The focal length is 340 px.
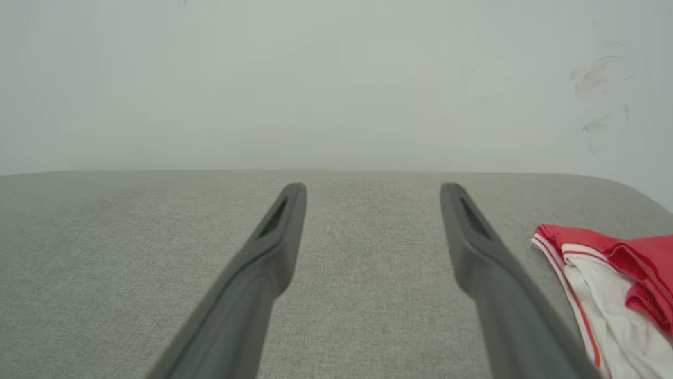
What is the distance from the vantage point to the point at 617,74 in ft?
1.750

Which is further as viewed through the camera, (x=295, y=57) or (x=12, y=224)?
(x=295, y=57)

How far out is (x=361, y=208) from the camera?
0.400 m

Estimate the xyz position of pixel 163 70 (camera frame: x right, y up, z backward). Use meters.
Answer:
(-0.341, 0.237, -0.691)

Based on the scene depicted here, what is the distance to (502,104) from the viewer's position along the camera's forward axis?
23.37 inches

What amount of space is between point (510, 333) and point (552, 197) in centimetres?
41.1

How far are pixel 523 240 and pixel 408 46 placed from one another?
0.402 metres

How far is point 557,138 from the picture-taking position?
1.974ft

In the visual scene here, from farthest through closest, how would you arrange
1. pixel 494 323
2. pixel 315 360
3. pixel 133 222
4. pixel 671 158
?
pixel 671 158, pixel 133 222, pixel 315 360, pixel 494 323

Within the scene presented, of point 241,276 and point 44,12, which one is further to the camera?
point 44,12

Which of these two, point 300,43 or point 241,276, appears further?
point 300,43

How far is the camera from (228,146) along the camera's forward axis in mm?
735

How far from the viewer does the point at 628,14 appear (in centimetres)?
49.3

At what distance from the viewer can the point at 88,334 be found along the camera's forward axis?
0.901 ft

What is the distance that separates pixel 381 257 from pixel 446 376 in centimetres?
11.9

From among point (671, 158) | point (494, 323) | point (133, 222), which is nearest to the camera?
point (494, 323)

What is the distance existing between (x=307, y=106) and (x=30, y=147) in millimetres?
708

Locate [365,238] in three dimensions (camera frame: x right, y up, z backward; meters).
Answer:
(0.029, -0.049, -0.346)

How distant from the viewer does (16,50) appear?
744 mm

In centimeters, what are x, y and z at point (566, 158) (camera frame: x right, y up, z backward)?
(44.2, 6.0, -61.4)

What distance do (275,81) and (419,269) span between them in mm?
487

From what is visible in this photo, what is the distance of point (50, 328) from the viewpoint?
0.283m

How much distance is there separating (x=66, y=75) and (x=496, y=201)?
878mm
